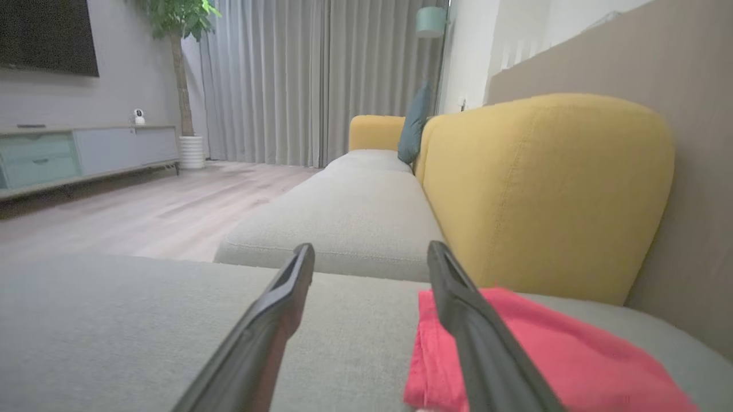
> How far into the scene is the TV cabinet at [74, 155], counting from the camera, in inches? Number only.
71.8
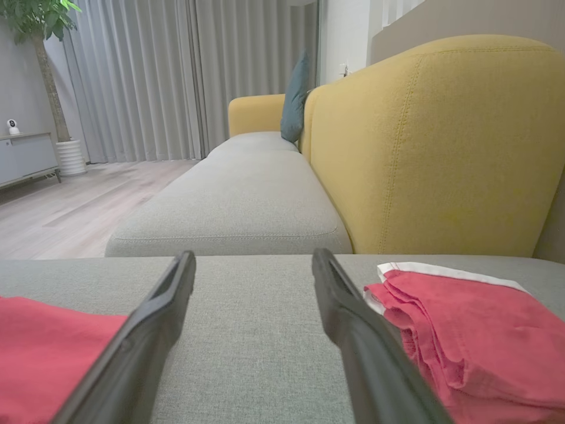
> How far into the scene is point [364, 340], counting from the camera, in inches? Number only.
2.8
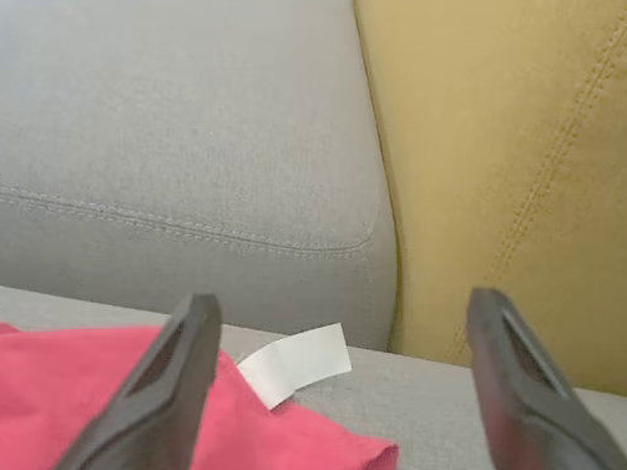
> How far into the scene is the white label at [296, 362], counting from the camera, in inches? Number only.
12.2
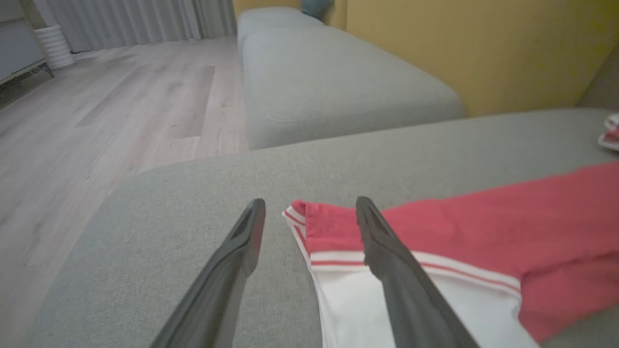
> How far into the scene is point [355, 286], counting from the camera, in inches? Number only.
7.1
